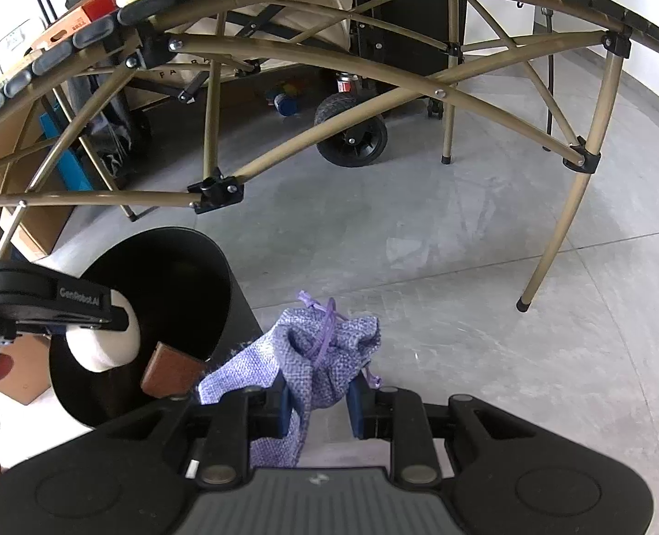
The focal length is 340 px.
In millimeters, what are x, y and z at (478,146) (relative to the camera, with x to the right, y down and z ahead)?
(402, -334, 825)

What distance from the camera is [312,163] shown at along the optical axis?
83.5 centimetres

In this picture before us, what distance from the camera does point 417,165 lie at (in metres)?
0.79

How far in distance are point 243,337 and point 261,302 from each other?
1.076 feet

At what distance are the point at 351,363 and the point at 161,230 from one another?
293mm

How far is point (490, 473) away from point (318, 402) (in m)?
0.07

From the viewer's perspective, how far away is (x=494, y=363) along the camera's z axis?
471 mm

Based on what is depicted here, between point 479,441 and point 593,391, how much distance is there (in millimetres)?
554

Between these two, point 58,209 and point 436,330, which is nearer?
point 436,330

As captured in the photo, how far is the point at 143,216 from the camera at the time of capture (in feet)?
2.65

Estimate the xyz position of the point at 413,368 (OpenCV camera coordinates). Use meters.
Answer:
(0.127, 0.150, 0.487)

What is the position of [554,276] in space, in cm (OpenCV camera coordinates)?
(43.1, 0.9, 55.1)

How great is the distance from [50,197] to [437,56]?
0.89 meters

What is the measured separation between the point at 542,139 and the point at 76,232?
3.691 ft

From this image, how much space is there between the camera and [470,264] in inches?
23.32

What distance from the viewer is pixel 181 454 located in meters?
0.07

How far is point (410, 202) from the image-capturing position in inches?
27.86

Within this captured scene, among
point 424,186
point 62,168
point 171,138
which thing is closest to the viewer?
point 424,186

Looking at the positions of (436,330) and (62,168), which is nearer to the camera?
(436,330)

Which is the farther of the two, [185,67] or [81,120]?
[185,67]

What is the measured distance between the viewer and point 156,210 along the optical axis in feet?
2.67

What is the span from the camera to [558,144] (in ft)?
0.88

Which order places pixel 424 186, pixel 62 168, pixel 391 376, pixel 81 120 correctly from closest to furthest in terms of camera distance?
pixel 81 120
pixel 391 376
pixel 424 186
pixel 62 168
